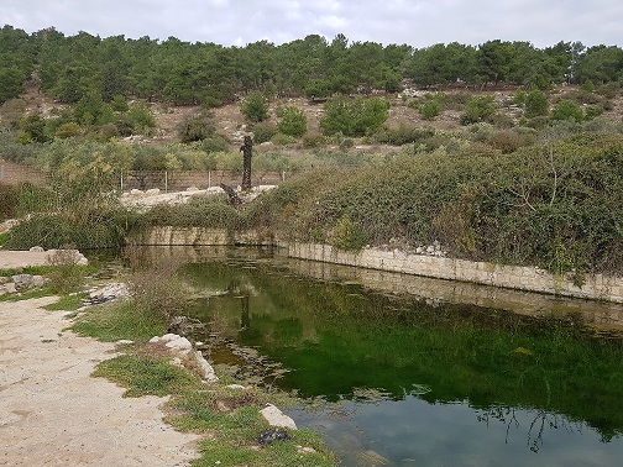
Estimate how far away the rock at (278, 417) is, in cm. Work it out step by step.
Endpoints: (265, 406), (296, 429)
Actual size ≈ 29.8 cm
Size in pixels = √((296 - 265)² + (429 - 406)²) = 39 px
Focal length ≈ 470 px
Depth = focal length × actual size / size in pixels = 470 × 29.8 / 39 = 359.1 cm
